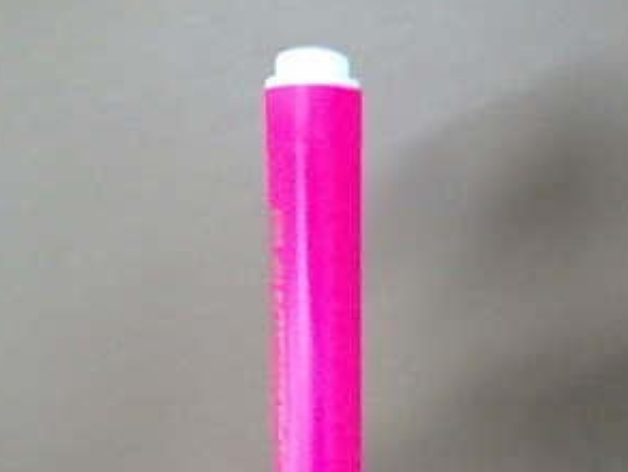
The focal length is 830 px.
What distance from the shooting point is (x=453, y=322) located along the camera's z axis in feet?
0.859

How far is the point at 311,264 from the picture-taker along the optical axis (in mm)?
134

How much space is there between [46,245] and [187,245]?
0.050m

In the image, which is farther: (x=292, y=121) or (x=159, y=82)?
(x=159, y=82)

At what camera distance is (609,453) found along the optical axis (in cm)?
25.9

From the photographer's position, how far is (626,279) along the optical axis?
24.7 cm

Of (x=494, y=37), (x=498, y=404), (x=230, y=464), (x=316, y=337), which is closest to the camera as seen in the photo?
(x=316, y=337)

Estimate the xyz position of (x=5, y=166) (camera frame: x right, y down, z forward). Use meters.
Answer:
(-0.101, -0.022, 0.285)

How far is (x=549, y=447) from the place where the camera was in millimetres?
263

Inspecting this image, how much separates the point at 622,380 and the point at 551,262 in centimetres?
4.5

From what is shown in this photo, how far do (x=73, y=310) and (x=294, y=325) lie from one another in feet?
0.578

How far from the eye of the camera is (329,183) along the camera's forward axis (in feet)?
0.441

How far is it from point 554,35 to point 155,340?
0.160 meters

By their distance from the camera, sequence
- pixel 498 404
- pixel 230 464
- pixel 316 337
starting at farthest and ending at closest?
pixel 230 464
pixel 498 404
pixel 316 337

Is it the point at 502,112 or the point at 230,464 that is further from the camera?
the point at 230,464

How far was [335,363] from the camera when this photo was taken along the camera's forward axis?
0.439 ft

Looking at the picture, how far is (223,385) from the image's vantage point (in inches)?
11.20

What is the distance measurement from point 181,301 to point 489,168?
11.0 centimetres

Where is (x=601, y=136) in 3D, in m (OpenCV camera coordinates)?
(0.083, -0.029, 0.240)

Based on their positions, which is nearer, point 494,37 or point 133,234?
point 494,37

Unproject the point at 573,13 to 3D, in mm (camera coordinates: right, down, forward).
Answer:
(72, -61, 236)

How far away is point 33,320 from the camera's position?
296 mm

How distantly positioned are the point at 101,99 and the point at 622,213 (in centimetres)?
16.4
